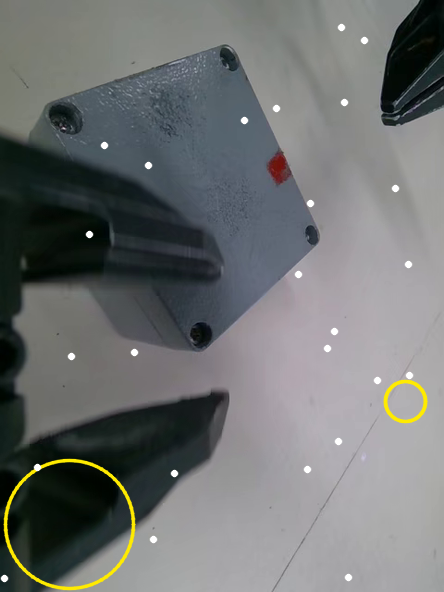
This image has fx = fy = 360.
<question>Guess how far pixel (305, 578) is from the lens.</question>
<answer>21.4 centimeters.</answer>
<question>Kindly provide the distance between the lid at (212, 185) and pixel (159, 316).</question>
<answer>4.6 centimeters.</answer>
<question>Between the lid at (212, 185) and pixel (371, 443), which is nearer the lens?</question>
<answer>The lid at (212, 185).</answer>
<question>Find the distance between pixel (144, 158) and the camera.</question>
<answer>10.5 centimeters.</answer>
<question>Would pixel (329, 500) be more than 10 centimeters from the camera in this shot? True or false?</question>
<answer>True.</answer>
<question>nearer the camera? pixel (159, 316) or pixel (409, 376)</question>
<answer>Pixel (159, 316).</answer>
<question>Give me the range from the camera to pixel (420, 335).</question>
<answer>30.3 centimeters.</answer>
